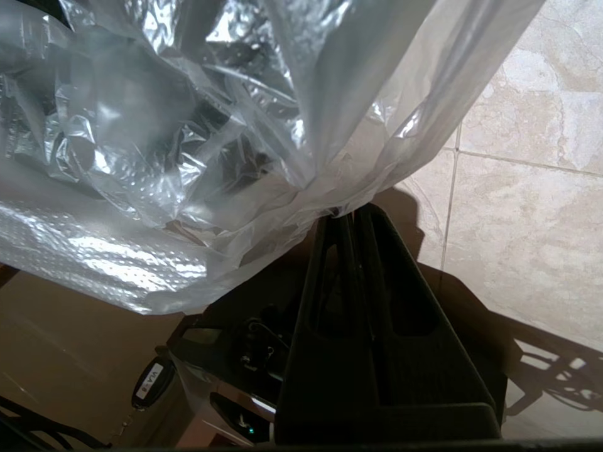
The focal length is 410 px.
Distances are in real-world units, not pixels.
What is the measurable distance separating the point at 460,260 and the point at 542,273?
9.3 cm

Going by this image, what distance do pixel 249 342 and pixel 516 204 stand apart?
313mm

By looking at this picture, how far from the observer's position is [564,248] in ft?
1.33

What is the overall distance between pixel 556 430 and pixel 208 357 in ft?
2.14

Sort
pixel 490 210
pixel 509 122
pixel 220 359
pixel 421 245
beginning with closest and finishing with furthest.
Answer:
pixel 509 122 → pixel 490 210 → pixel 220 359 → pixel 421 245

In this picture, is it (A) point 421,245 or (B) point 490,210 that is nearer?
(B) point 490,210

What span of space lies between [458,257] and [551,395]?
0.34 meters

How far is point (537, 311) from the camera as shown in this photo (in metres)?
0.50

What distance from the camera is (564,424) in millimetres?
677

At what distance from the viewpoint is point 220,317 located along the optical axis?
1.752ft

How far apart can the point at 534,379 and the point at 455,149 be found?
0.45 meters

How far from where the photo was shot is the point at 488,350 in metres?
0.62

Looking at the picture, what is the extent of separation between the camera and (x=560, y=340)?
1.707ft

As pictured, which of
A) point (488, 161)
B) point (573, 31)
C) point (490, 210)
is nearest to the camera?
point (573, 31)

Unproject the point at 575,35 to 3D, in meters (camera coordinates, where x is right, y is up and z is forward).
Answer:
(0.190, 0.132, 0.269)

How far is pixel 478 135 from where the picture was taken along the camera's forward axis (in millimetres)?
362

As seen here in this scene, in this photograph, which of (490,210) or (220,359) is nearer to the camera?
(490,210)

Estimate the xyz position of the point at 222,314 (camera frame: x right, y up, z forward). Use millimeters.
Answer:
(-103, -116, 536)

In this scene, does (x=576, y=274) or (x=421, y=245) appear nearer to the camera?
(x=576, y=274)

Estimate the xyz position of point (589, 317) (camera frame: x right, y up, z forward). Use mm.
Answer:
(344, -109, 461)

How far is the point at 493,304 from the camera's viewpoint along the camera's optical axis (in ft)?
1.75

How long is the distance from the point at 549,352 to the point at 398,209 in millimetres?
312

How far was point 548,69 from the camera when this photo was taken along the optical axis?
0.29 meters
